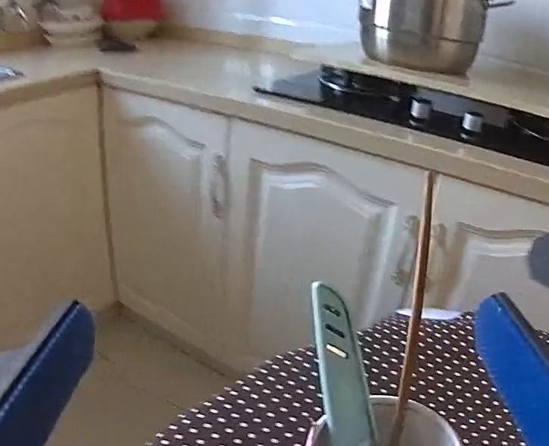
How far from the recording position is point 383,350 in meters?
0.424

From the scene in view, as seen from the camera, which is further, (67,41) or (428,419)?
(67,41)

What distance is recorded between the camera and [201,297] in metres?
1.158

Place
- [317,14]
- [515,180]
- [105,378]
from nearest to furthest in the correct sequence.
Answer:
[515,180]
[105,378]
[317,14]

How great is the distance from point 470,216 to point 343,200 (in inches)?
9.03

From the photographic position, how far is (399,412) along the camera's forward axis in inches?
9.10

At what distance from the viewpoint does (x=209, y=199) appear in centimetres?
100.7

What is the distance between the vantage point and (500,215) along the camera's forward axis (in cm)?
68.5

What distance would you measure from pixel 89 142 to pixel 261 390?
916 millimetres

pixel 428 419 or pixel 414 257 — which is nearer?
pixel 428 419

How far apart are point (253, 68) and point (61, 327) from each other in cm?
111.8

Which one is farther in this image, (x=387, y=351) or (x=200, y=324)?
(x=200, y=324)

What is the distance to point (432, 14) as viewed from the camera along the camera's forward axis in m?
0.809

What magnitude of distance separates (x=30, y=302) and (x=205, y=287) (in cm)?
46.7

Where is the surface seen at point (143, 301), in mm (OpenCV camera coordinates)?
(-382, 233, 1319)

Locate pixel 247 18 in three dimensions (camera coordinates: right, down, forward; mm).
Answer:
(-93, -670, 1437)

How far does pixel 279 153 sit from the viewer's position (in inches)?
34.06

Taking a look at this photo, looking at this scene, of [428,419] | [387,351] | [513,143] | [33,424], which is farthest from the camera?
[513,143]

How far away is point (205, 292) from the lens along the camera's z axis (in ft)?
3.746

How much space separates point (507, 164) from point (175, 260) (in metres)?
0.806

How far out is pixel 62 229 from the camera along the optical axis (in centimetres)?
111.5

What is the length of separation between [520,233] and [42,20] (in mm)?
1526

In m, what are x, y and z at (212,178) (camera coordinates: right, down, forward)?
(-0.130, -0.092, 0.979)
